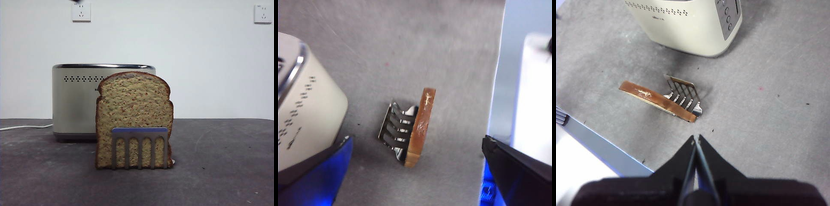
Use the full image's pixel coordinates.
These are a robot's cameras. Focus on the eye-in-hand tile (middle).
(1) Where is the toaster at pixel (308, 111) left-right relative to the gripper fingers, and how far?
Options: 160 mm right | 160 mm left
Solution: 160 mm left
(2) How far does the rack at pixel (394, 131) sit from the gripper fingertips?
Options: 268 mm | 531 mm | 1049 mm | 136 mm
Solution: 268 mm
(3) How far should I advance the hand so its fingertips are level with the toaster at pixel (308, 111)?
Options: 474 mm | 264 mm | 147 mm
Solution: 147 mm
